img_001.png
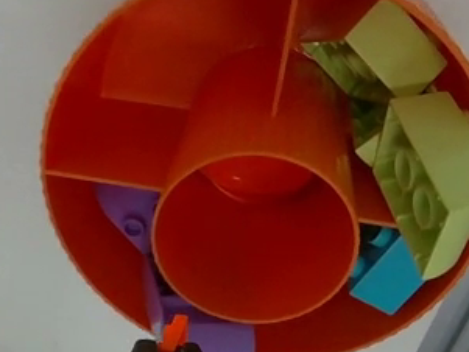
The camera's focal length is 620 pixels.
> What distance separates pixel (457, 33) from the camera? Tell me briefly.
I'd say 271 mm.
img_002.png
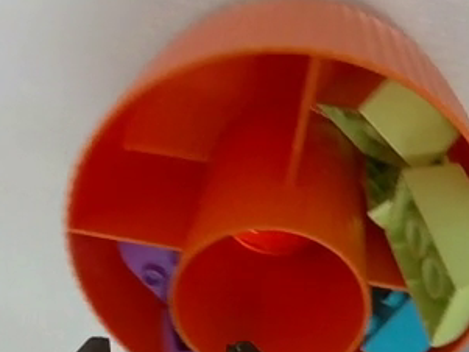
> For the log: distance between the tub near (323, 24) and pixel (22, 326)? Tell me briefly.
They're about 271 mm apart.
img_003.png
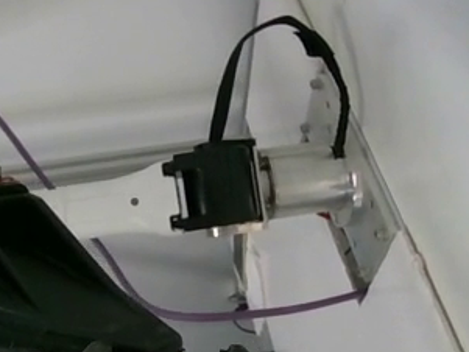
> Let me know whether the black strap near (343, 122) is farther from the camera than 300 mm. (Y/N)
Y
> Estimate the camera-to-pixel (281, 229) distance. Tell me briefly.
Roughly 828 mm.
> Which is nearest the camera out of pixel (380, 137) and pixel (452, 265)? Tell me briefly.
Pixel (452, 265) is nearer the lens.
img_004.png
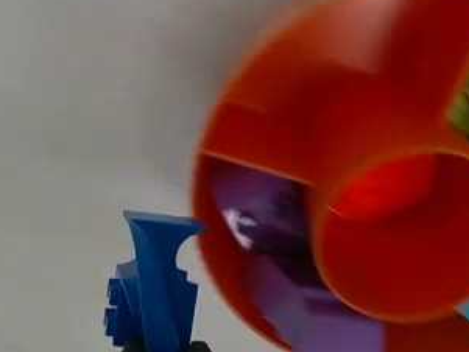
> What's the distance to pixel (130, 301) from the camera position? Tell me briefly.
Estimated at 137 mm.
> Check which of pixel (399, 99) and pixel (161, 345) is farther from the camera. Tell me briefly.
Farther: pixel (399, 99)
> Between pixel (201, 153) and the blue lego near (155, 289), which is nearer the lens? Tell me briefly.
The blue lego near (155, 289) sits closer.
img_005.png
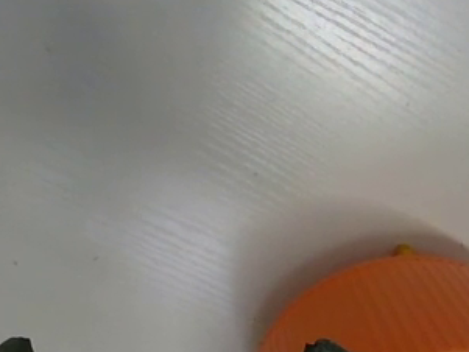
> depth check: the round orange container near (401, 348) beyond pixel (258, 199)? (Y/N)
N
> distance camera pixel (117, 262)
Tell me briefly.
305 mm.
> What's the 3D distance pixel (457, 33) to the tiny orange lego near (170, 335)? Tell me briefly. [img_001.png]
Around 194 mm, point to point.
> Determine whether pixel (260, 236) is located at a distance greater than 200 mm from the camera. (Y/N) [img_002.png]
Y
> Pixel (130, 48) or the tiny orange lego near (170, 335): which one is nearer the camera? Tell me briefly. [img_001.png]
Looks like the tiny orange lego near (170, 335).
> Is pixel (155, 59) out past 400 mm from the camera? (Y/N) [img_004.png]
N
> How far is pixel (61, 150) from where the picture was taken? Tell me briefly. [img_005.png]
About 280 mm.
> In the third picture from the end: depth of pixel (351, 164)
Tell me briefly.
Close to 558 mm.
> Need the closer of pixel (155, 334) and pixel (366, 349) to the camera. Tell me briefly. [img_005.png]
Pixel (366, 349) is in front.
